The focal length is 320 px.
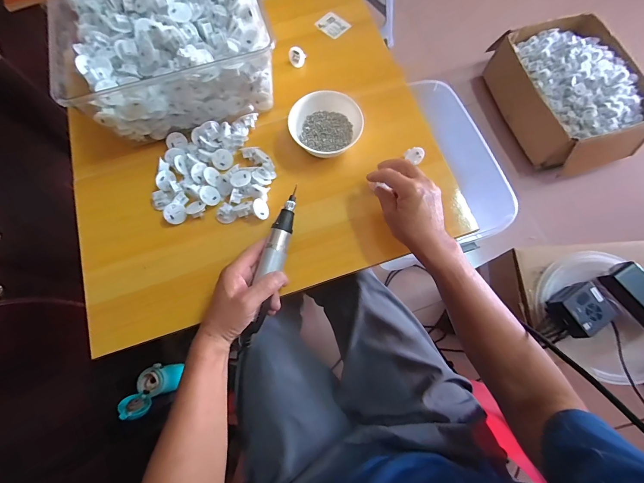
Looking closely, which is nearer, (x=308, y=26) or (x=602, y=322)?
(x=602, y=322)

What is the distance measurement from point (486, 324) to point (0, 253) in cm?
74.6

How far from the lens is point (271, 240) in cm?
44.2

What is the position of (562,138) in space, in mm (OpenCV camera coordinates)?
(665, -286, 894)

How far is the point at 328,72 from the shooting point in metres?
0.623

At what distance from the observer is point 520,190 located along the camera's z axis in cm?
104.8

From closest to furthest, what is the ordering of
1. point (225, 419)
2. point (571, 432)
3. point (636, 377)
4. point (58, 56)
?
point (571, 432) → point (225, 419) → point (58, 56) → point (636, 377)

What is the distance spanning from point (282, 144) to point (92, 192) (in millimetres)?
323

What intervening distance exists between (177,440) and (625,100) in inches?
50.98

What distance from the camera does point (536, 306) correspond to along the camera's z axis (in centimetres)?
61.6

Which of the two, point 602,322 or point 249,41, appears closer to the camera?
point 249,41

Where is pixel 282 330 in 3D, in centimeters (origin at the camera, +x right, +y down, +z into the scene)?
(-6.9, 15.7, 56.8)

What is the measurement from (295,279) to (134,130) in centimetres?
35.0

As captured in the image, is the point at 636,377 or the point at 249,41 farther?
the point at 636,377

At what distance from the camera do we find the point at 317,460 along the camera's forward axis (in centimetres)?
48.0

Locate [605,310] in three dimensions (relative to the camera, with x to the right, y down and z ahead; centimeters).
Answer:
(49.6, 12.1, 56.4)

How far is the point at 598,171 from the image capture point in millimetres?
1060

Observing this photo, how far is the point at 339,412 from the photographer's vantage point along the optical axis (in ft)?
1.717

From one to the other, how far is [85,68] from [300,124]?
12.24 inches

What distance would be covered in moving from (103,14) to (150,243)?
359 millimetres

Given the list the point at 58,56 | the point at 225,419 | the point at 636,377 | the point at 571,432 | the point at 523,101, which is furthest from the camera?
the point at 523,101

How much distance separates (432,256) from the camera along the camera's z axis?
1.372 ft

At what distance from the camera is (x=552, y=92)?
0.934m
